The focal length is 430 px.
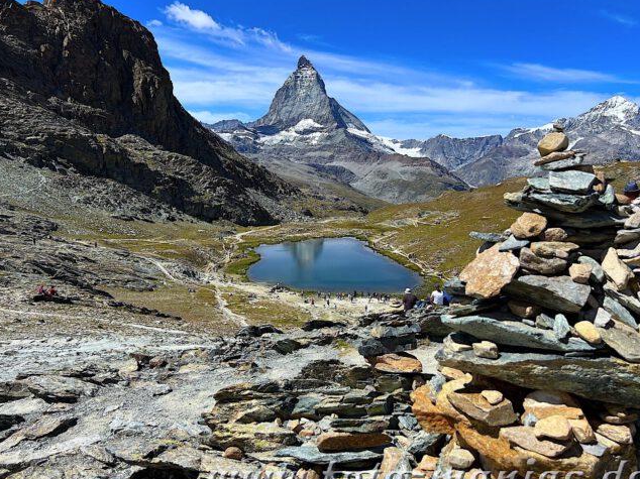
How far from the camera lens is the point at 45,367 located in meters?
26.8

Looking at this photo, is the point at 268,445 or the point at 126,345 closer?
the point at 268,445

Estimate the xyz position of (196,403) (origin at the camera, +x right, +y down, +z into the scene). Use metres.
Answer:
(-6.54, 8.70, 22.69)

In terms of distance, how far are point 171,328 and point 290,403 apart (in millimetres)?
28518

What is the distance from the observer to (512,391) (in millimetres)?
14084

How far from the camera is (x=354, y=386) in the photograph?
21357 millimetres

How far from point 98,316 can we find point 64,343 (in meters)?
11.3

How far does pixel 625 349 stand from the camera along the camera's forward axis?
12294 mm

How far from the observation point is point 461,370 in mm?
14856

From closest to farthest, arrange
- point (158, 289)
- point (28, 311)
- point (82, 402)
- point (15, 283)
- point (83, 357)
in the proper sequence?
point (82, 402)
point (83, 357)
point (28, 311)
point (15, 283)
point (158, 289)

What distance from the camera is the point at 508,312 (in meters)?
14.3

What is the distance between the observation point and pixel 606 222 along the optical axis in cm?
1385

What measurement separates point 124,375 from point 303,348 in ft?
38.1

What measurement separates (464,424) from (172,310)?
53040 mm

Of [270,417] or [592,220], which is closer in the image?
[592,220]

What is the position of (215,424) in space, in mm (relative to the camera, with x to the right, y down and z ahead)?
(-4605, 8148, 18916)

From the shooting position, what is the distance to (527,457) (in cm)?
1200

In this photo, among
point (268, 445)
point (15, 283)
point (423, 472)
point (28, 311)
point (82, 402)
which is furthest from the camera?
point (15, 283)

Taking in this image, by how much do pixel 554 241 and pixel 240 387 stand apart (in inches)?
606

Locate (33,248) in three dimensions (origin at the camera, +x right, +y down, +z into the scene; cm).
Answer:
(-5098, 166, 7656)

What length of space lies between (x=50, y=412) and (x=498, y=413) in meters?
20.2

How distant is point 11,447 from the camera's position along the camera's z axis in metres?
18.0

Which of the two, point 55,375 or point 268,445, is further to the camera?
point 55,375
